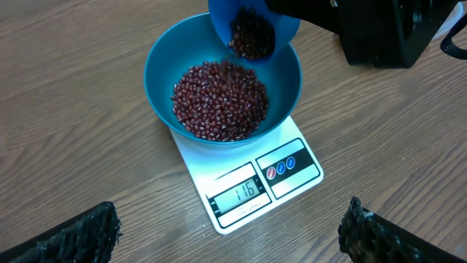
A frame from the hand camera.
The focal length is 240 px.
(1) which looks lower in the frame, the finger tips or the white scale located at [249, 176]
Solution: the finger tips
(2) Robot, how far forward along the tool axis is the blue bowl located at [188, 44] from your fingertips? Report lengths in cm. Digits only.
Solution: 24.2
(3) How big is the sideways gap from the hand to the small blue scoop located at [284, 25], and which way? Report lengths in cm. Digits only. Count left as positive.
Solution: -4.3
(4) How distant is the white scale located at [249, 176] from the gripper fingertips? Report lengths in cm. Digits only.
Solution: 19.6
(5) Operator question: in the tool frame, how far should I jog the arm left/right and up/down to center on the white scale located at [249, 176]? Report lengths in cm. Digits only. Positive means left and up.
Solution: (-1.9, -10.4)
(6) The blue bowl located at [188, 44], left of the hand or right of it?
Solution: left
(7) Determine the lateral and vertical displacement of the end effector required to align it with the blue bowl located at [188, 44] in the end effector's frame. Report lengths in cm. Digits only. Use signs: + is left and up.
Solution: (5.7, 4.0)
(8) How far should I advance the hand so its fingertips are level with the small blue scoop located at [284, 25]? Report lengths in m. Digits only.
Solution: 0.145
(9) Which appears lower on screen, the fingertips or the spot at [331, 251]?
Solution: the spot at [331, 251]
